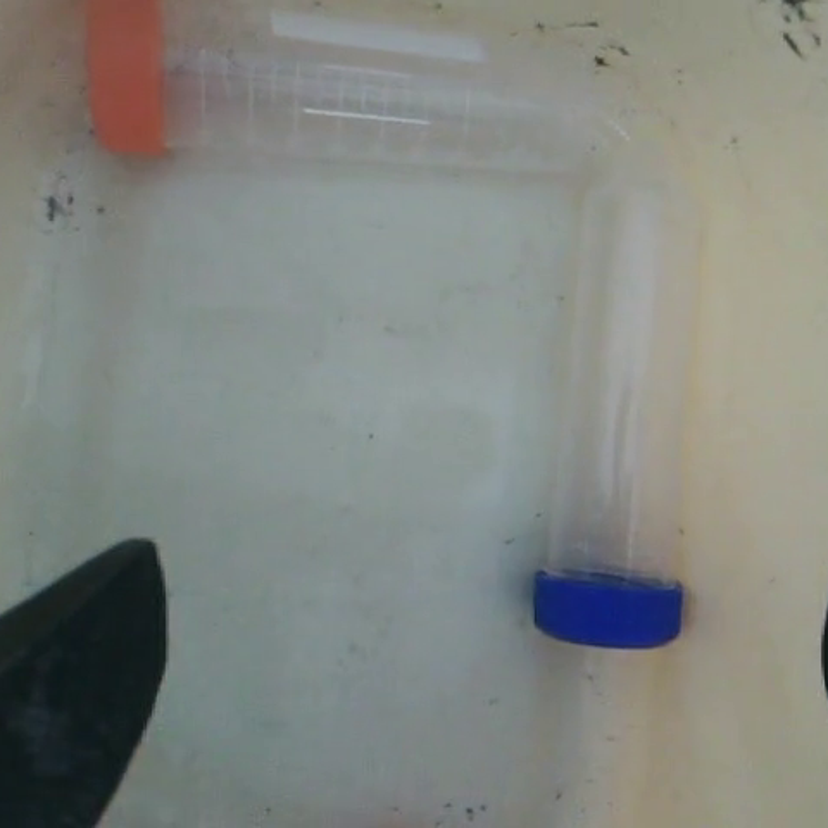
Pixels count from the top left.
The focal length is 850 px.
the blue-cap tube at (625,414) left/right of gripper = right
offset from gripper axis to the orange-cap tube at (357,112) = left: 32 mm, up: 61 mm
